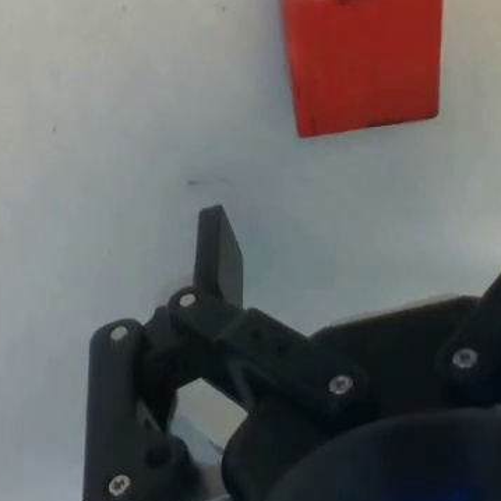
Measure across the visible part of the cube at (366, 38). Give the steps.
Physical size ≈ 4.9 cm
Edge pixels: (286, 45), (441, 32)
Size in pixels = √((441 - 286)² + (45 - 32)²) = 156 px
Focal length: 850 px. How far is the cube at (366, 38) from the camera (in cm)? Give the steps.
Depth = focal length · physical size / size in pixels = 850 · 4.9 / 156 = 26.7 cm
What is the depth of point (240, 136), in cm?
35.0
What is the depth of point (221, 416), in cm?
46.1
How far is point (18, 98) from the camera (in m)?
0.330
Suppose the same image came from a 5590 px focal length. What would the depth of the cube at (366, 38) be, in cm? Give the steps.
Depth = focal length · physical size / size in pixels = 5590 · 4.9 / 156 = 175.6 cm
